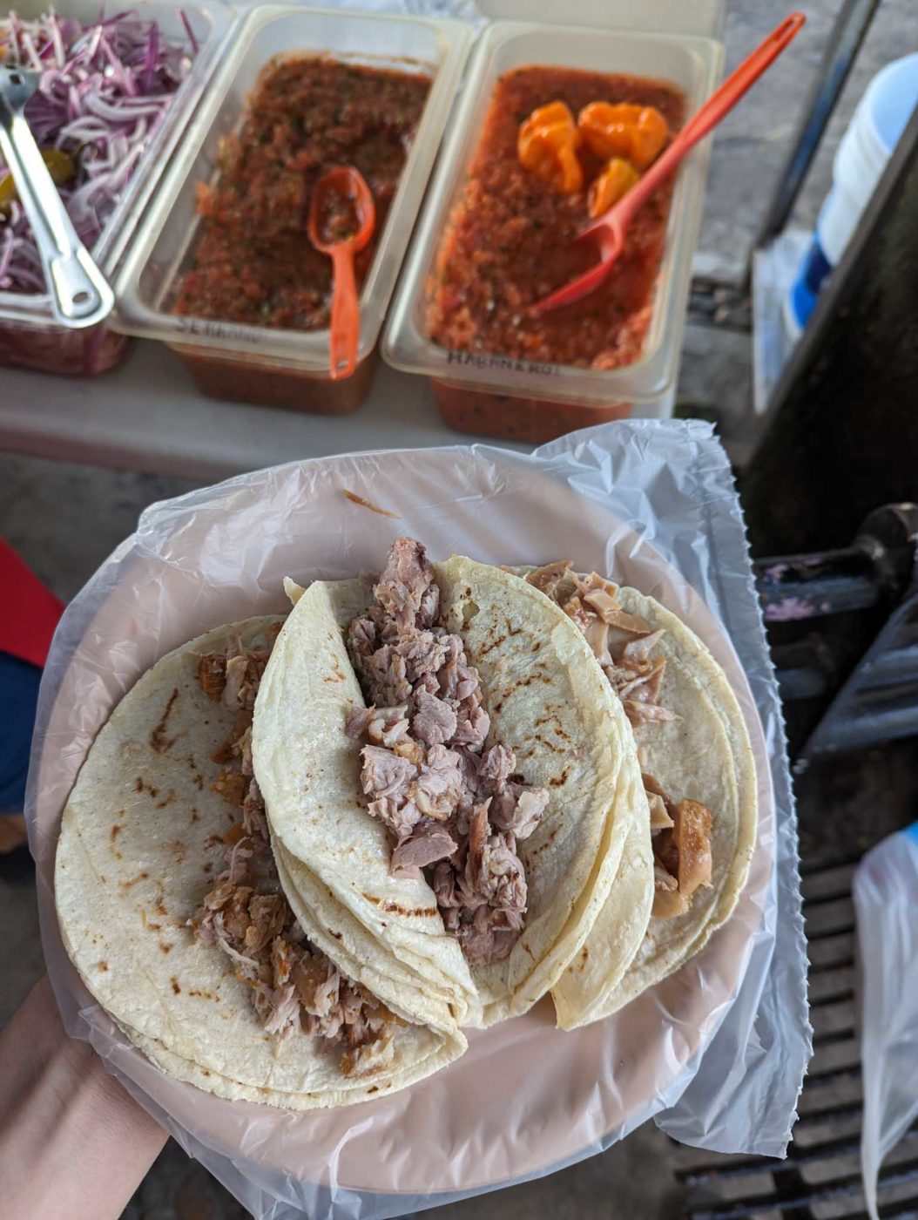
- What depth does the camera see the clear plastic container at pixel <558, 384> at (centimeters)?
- The camera is 49.9 centimeters from the clear plastic container at pixel <558, 384>.
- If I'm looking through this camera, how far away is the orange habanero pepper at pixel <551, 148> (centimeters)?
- 56.7 centimeters.
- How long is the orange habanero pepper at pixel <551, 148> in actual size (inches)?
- 1.8 inches, roughly.
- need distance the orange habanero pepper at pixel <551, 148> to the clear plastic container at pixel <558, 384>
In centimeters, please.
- Just about 14.8 centimeters.
